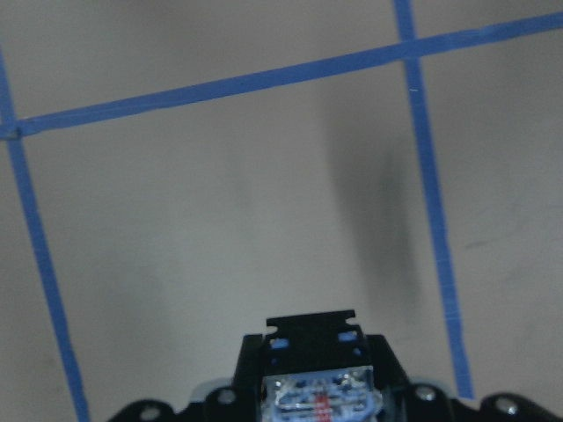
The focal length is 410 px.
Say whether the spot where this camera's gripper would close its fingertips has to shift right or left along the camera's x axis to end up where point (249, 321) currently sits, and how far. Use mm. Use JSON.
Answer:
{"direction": "left", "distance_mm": 33}

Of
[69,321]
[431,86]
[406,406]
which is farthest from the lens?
[69,321]

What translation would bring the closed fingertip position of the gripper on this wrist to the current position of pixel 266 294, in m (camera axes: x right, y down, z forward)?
(-0.022, -0.007, 0.091)

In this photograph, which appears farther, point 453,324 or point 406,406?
point 453,324

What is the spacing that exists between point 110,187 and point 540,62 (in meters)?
0.26

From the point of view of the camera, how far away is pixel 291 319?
0.15 metres

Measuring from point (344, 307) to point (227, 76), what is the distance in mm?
155

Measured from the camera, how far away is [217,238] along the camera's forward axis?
249 mm

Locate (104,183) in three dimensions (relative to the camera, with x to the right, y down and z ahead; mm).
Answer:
(-108, -18, 248)

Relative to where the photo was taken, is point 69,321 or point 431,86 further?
point 69,321

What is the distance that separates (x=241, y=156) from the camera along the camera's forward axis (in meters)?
0.24

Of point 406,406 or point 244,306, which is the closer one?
point 406,406

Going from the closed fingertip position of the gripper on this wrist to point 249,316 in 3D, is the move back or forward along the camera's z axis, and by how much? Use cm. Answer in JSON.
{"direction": "forward", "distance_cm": 9.3}

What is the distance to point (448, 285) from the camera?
0.810 feet

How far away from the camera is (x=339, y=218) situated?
0.24 m

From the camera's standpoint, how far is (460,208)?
0.792 feet

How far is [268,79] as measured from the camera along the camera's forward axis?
0.24m

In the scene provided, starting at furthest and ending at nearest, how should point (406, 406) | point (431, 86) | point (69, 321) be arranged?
1. point (69, 321)
2. point (431, 86)
3. point (406, 406)

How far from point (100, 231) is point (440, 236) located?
206 millimetres

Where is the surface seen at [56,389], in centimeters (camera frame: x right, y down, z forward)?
(-14.7, 11.5, 26.4)

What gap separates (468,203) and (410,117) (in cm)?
6.1

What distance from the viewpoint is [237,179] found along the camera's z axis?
24.4cm

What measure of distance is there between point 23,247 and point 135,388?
11.4cm

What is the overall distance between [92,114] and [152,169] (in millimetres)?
48

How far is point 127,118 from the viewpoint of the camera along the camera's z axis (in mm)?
243

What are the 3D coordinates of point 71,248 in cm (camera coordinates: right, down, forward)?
(-13.1, 2.2, 25.3)

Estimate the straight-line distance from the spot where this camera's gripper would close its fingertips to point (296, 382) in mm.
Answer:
36
